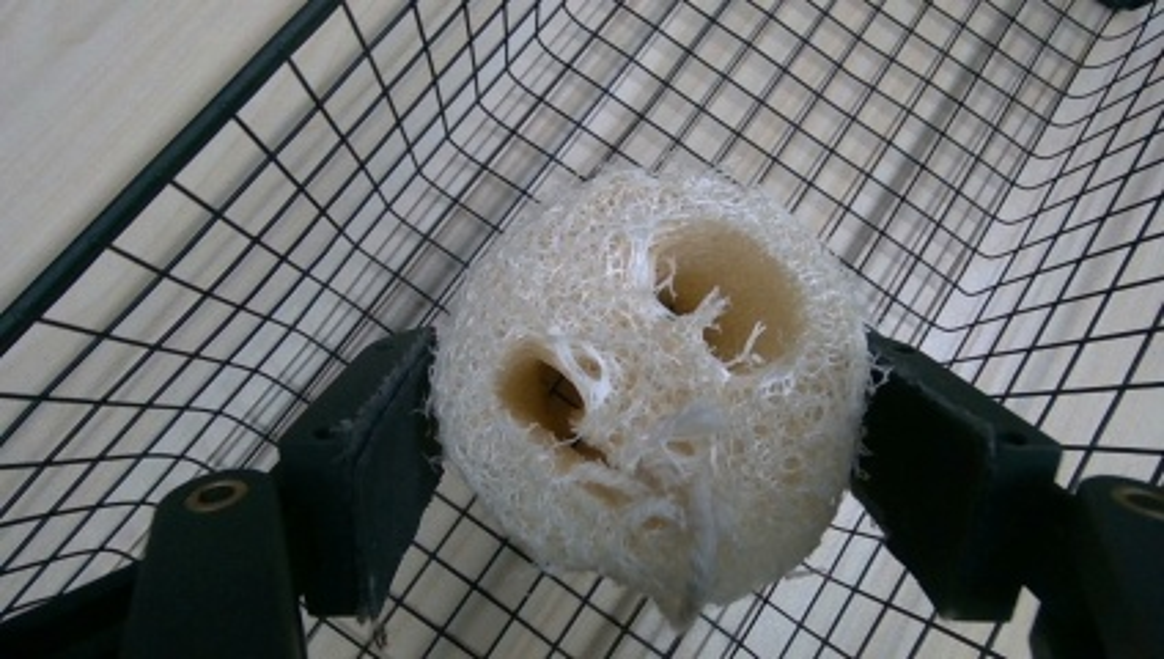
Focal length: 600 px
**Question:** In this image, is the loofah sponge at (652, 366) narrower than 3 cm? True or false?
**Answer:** false

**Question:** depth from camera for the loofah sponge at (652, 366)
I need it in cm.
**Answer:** approx. 6.9 cm

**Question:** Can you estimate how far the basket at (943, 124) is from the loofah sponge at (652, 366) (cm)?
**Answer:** approx. 17.0 cm

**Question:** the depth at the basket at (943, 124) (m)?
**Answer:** approx. 0.184 m

